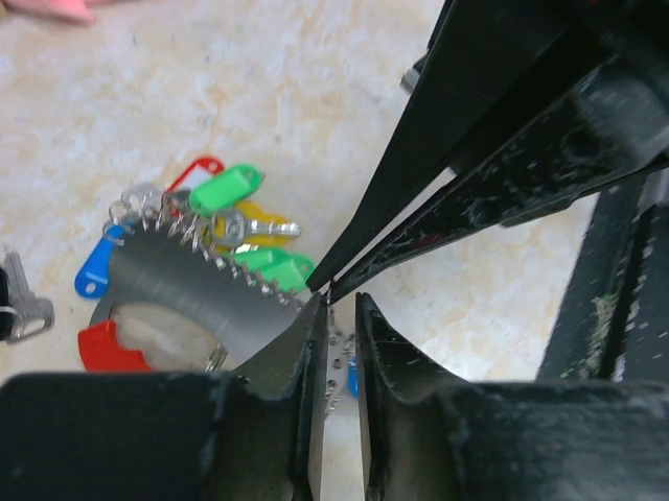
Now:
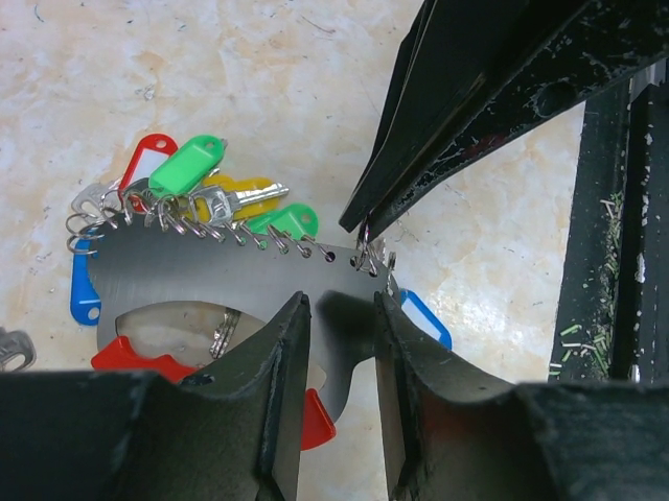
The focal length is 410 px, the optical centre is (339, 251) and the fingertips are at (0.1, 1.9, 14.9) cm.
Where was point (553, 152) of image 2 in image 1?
[555, 245]
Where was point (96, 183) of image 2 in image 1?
[147, 184]
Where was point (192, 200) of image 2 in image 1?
[215, 217]
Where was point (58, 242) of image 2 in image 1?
[98, 230]
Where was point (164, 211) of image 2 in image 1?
[190, 227]
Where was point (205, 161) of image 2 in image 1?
[242, 188]
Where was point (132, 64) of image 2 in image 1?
[200, 93]
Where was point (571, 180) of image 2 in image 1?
[567, 273]
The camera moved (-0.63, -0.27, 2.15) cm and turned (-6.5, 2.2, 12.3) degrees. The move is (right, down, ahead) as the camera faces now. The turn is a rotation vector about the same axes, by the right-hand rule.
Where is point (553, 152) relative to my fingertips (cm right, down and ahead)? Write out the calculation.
In image 1: (555, 245)
Lens distortion: small
With the camera's turn undone = (555, 245) rotated by (6.5, -2.2, -12.3) degrees = (527, 155)
Parallax in x = 527 − 553 = -26 px
Pixels from centre = 527 − 339 = 188 px
Depth = (focal length × move right − pixels from centre × move ahead) / parallax = (410 × (-0.63) − 188 × 2.15) / (-26) = (-258.3 − 404.2) / (-26) = -662.5 / (-26) = 25.5 cm
Right of the camera = (x − centre x) × depth / focal length = (553 − 339) × 25.5 / 410 = 13.3 cm
Down from the camera = (y − centre y) × depth / focal length = (152 − 251) × 25.5 / 410 = -6.2 cm
From the fingertips = (right, down, depth) − fingertips = (13.3, -6.2, 25.5) − (0.1, 1.9, 14.9) = (13.2, -8.1, 10.6) cm
Between the fingers? no
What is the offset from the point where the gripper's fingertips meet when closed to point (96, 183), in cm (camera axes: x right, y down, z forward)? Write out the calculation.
In image 1: (147, 184)
Lens distortion: small, but the point shifts too little to triangulate reliably
Estimated depth ≈ 22.4 cm
Right of the camera ≈ -13.5 cm
Down from the camera ≈ -3.8 cm
From the fingertips = (right, down, depth) − fingertips = (-13.5, -3.8, 22.4) − (0.1, 1.9, 14.9) = (-13.6, -5.7, 7.5) cm
Between the fingers? no
